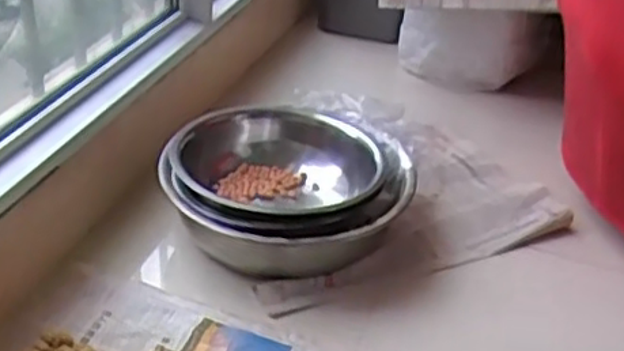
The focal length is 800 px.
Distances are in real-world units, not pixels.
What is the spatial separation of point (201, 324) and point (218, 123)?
0.365 metres

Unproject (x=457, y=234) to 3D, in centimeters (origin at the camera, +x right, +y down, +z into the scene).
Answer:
(23.3, 9.5, 128.9)

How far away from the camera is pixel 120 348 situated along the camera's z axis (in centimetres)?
102.6

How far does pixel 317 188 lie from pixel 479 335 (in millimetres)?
359

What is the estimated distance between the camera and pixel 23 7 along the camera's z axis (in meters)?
1.195

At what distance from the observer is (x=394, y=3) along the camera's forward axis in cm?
169.6

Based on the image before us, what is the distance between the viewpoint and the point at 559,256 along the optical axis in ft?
4.189

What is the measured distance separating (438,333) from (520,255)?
0.243 meters

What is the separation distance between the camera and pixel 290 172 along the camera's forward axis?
131.0 cm

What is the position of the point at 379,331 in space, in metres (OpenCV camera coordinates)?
(0.092, 0.211, 1.083)

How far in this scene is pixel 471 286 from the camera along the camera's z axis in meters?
1.200

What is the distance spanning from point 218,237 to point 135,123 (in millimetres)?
415

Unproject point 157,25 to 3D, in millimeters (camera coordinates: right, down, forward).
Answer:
(-282, -274, 1451)

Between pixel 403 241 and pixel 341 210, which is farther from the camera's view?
pixel 403 241

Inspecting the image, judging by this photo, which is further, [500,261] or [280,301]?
[500,261]

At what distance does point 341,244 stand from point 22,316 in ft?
1.437

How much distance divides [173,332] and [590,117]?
0.707 m

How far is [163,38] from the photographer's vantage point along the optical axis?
142.3 cm

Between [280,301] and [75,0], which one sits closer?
[280,301]

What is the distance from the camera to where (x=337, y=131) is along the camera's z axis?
4.367 feet

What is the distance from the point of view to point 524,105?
6.076 feet
